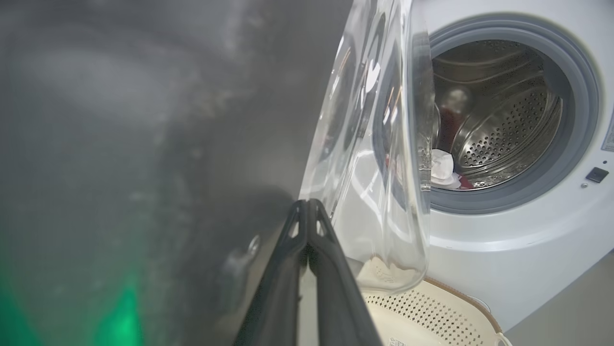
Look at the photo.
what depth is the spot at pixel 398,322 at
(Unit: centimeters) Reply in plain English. Measured from the camera, the spot at pixel 398,322 is 59.3 centimetres away.
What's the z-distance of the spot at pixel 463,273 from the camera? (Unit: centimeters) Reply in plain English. The distance from the camera to the spot at pixel 463,273 is 51.0 centimetres.
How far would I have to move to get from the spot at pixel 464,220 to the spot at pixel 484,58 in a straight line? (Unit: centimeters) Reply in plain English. The Euclidean distance from the spot at pixel 464,220 to the spot at pixel 484,58 measures 45.8 centimetres.
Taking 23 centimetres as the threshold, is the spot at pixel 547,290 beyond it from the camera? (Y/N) Y
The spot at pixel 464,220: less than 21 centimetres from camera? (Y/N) N
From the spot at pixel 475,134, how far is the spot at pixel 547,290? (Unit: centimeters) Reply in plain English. The spot at pixel 547,290 lies at a distance from the spot at pixel 475,134 of about 45.4 centimetres.
